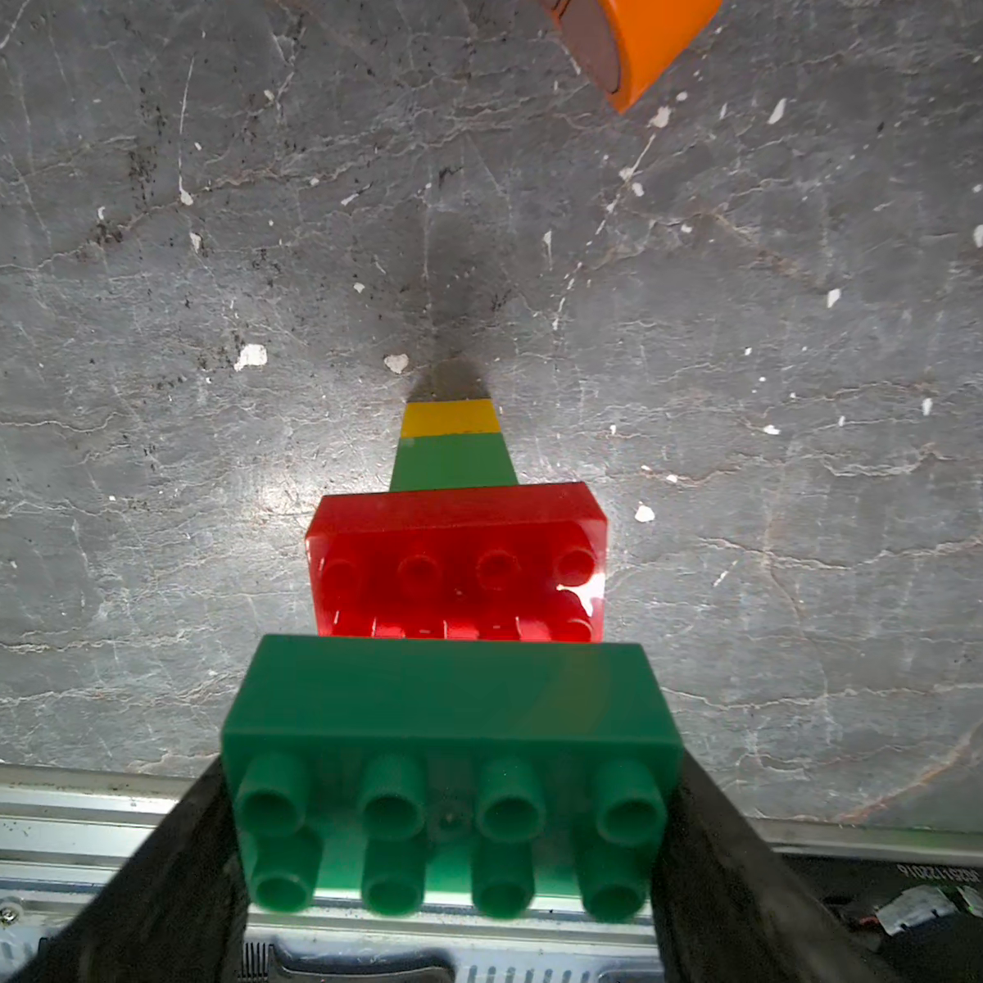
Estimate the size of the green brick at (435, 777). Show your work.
Actual size ≈ 6.2 cm
Edges: (226, 772), (675, 783)
Apparent size = √((675 − 226)² + (783 − 772)²) = 449 px
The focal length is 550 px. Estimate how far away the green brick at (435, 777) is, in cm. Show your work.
Distance from the camera = focal length × actual size ÷ apparent size = 550 × 6.2 ÷ 449 = 7.6 cm
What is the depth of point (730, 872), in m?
0.071
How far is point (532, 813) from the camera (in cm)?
7.5
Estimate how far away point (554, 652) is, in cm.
8.7
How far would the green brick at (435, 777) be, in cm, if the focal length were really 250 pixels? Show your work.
Distance from the camera = focal length × actual size ÷ apparent size = 250 × 6.2 ÷ 449 = 3.5 cm
